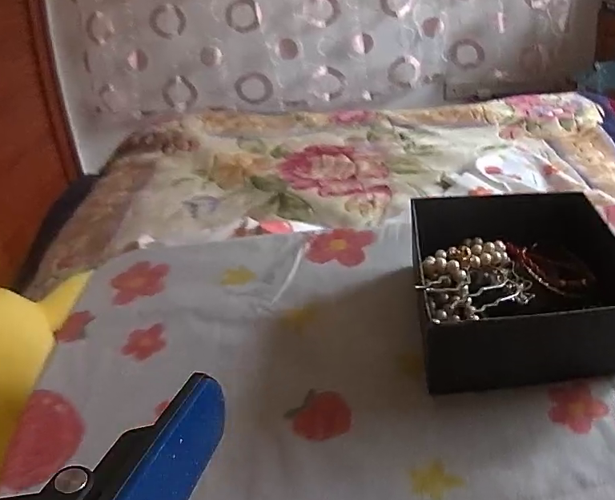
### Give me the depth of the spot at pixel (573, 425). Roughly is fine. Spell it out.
twenty-three centimetres

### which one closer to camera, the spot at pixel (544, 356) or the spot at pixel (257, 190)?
the spot at pixel (544, 356)

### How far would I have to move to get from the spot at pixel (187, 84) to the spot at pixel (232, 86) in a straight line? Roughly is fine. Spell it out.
twenty centimetres

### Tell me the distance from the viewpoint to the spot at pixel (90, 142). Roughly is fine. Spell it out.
two hundred fifteen centimetres

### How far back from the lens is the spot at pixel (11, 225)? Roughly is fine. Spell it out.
ninety-three centimetres

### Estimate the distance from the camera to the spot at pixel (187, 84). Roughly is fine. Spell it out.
two hundred three centimetres

